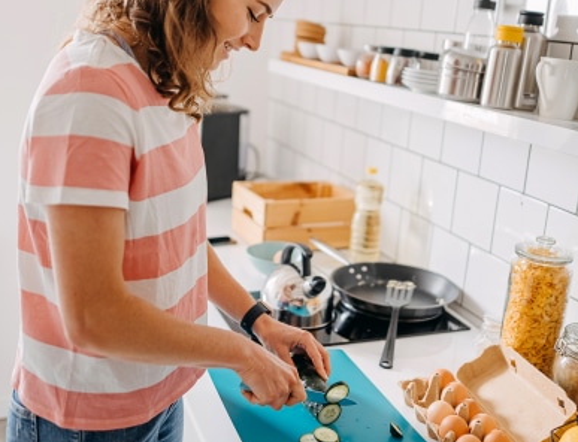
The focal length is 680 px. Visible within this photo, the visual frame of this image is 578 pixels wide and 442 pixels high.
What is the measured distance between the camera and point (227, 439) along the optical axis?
1.23 meters

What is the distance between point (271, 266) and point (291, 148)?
1.00 metres

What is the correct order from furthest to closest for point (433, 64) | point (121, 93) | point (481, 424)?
point (433, 64) > point (481, 424) > point (121, 93)

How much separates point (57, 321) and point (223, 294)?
393 mm

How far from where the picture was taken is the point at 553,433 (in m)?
1.05

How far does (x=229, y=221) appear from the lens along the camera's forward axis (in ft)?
7.74

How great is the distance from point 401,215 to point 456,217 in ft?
0.86

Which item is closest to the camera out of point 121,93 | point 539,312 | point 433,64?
point 121,93

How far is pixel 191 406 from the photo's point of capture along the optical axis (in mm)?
1447

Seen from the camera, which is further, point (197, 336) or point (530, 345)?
point (530, 345)

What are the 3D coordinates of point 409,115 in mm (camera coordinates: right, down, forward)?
(340, -296, 1895)

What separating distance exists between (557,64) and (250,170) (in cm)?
188

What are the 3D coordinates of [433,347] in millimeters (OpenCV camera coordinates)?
(322, 280, 1525)

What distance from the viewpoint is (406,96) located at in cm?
149

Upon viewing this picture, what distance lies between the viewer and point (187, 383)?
1081 mm

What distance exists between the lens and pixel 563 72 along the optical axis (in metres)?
1.18

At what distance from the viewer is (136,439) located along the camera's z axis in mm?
1005

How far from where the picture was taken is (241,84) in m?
2.87

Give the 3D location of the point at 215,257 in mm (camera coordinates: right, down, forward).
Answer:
(-140, 70, 1313)

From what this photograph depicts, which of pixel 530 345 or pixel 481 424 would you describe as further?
pixel 530 345

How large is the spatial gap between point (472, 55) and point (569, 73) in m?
0.24

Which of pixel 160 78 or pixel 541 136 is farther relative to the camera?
pixel 541 136

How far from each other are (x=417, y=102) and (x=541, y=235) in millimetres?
389
